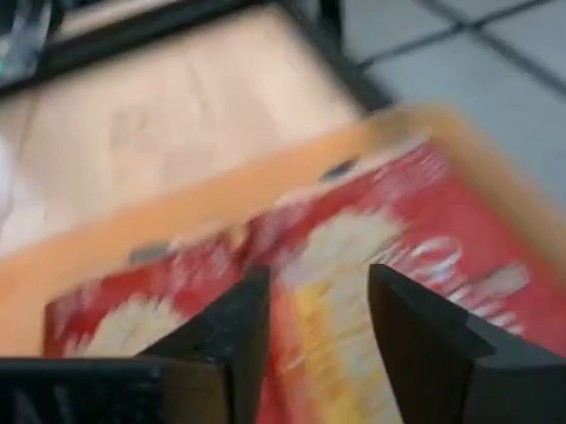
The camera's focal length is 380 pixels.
- I'm trying to tell which is farther from the camera, the spot at (366, 161) or the spot at (269, 54). Reply in plain English.
- Of the spot at (366, 161) and the spot at (269, 54), the one sitting further away is the spot at (269, 54).
- Point to a red popcorn bag, then give the depth in cm. (Use N/A if it's out of view.)
- (344, 253), 15.2 centimeters
- Distance from the spot at (93, 204) to the spot at (26, 304)? Measure in cm. Reply in plain English.
- Straight-line distance, the spot at (26, 304) to the spot at (93, 204): 12.4 centimeters.
